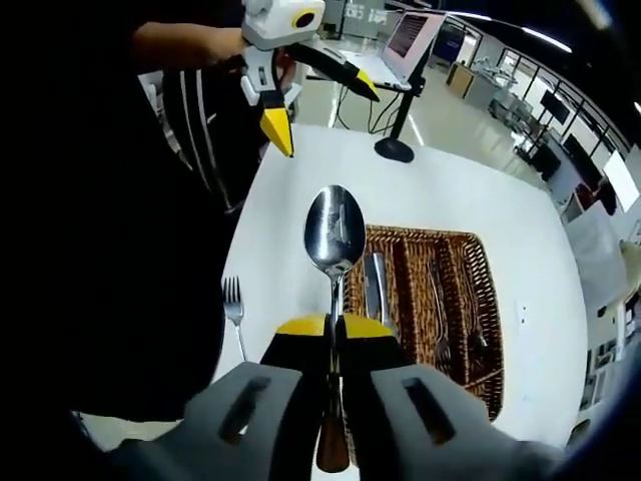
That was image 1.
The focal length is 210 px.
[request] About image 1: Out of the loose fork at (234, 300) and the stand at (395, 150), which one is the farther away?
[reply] The stand.
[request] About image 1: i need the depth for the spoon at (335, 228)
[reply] Its depth is about 14.3 cm.
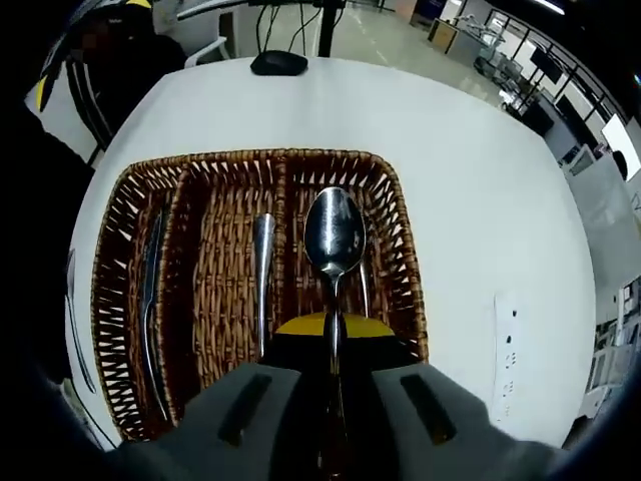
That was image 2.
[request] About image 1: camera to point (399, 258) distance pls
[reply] Estimated at 31.3 cm.
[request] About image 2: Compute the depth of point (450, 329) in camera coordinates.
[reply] 15.3 cm.
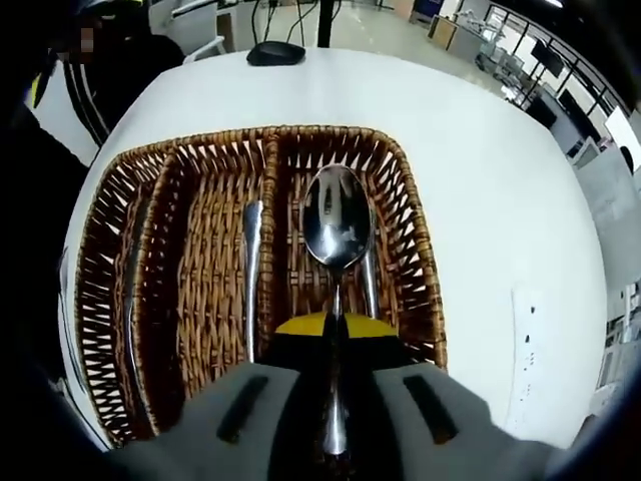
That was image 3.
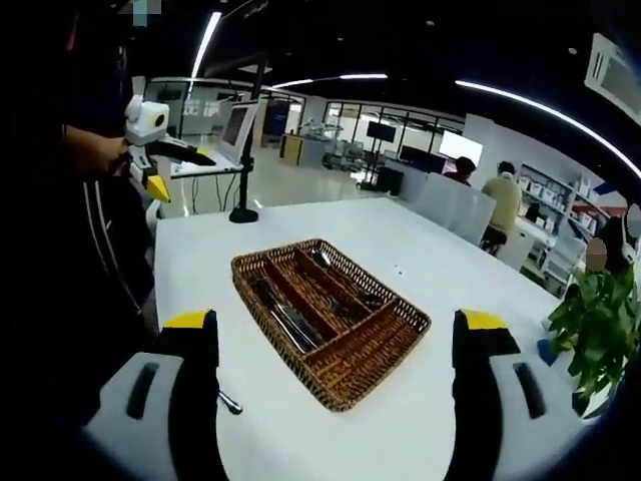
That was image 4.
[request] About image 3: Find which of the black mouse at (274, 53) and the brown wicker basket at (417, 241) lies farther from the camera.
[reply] It would be the black mouse.
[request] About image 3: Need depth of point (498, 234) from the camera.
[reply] Approximately 16.9 cm.
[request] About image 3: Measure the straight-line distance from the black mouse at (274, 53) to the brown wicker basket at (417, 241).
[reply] It comes to 34.9 cm.
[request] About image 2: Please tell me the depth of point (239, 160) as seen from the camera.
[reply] Approximately 14.4 cm.
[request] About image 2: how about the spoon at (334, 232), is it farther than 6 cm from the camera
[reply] yes
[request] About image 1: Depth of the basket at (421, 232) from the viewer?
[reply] 31.7 cm or so.
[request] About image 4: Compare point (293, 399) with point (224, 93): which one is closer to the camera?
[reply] Looks like point (293, 399).
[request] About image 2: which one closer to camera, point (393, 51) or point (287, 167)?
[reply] Looks like point (287, 167).
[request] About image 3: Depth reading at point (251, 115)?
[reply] I'd estimate 20.1 cm.
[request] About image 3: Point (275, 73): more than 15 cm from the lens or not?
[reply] yes
